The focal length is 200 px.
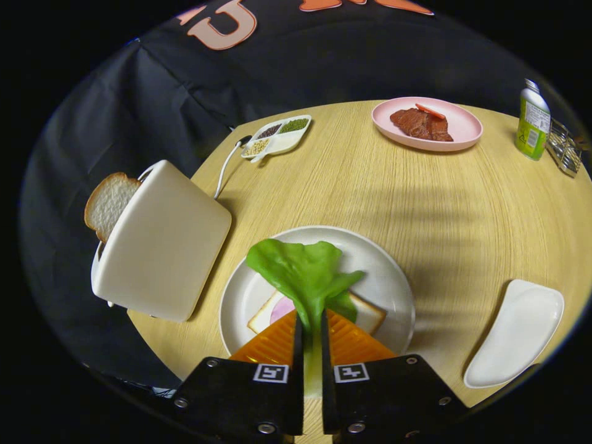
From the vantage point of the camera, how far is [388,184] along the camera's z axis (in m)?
0.24

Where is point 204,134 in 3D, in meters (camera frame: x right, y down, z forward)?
(-0.442, -0.476, 0.809)

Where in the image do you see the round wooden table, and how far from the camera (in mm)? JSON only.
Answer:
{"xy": [467, 209], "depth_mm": 173}

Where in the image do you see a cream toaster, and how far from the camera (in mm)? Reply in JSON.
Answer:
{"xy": [162, 243], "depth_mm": 208}

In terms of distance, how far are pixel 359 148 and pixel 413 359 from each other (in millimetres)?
336

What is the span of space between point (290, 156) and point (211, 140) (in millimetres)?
690

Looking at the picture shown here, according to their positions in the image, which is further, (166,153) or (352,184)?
(166,153)

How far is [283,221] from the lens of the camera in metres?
0.28

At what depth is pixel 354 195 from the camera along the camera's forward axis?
0.26 m

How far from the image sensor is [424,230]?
7.39 inches

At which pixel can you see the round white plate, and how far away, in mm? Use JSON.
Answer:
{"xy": [388, 277], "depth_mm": 164}

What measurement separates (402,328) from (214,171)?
0.54 m

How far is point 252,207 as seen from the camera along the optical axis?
0.33 metres

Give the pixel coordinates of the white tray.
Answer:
[516,333]

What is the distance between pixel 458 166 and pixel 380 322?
10.07 inches

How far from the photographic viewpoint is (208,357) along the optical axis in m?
0.07

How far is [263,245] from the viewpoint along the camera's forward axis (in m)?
0.16

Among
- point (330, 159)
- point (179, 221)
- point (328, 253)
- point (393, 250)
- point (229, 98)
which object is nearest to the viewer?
point (328, 253)

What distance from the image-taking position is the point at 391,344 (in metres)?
0.13

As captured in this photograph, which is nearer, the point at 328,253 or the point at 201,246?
the point at 328,253

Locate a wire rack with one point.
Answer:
[565,148]

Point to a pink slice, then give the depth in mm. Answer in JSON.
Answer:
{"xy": [281, 308], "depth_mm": 181}

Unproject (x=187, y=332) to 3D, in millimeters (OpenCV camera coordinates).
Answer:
(-183, 201, 246)
